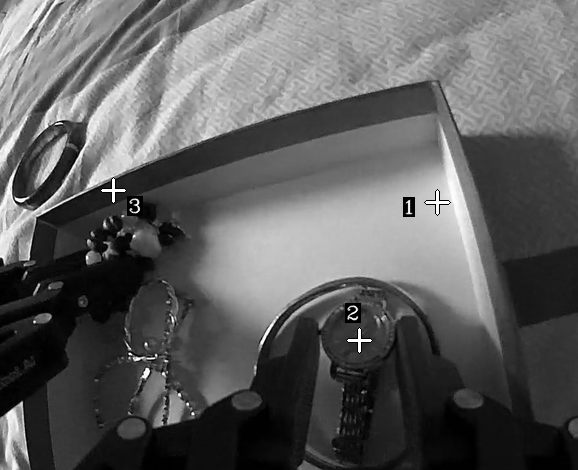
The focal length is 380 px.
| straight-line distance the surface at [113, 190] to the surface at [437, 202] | 0.137 meters. |
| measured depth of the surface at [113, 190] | 0.161 meters. |
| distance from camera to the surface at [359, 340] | 0.115 meters. |
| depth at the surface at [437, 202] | 0.132 meters. |
